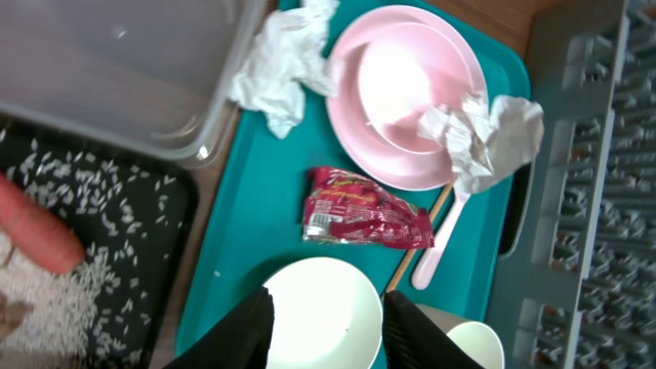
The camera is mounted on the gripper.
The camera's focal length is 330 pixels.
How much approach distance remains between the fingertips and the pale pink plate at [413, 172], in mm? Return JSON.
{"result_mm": 245}
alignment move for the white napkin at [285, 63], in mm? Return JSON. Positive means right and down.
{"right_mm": -36, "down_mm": -42}
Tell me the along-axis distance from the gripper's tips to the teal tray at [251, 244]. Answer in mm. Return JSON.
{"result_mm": 172}
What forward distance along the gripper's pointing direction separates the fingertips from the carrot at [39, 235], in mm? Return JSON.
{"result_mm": 116}
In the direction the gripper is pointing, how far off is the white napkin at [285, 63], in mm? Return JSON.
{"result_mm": 225}
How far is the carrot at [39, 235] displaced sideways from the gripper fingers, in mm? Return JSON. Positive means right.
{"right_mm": -198}
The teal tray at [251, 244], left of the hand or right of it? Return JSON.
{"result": "left"}
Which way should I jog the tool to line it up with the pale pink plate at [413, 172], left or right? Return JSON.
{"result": "right"}
